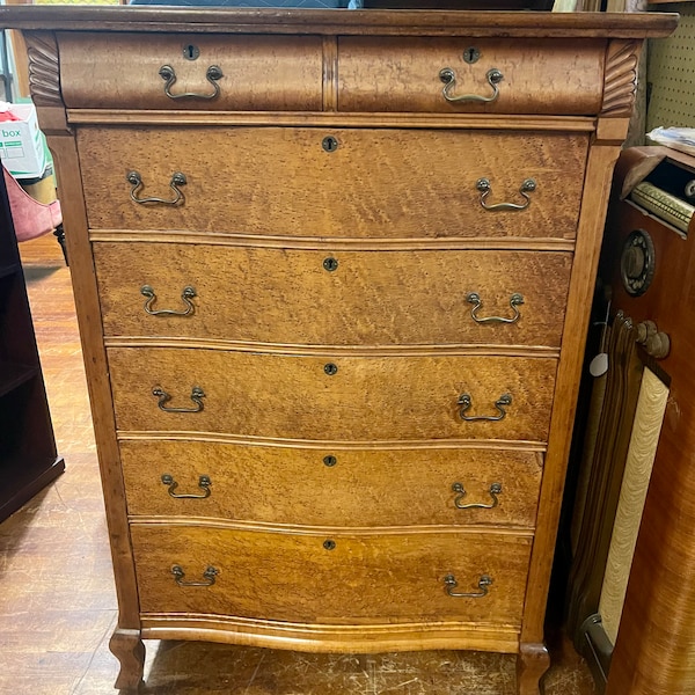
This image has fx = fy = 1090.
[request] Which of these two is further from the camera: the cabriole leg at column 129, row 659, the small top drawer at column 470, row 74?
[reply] the cabriole leg
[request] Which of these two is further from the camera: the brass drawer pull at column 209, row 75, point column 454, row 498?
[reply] point column 454, row 498
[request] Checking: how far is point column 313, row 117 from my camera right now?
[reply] 165.0 centimeters
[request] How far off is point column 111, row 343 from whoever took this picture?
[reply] 181.7 centimeters
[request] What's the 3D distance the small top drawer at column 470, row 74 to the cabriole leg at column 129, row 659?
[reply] 123.0 centimeters
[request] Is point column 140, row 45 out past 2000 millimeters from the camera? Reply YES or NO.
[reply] NO
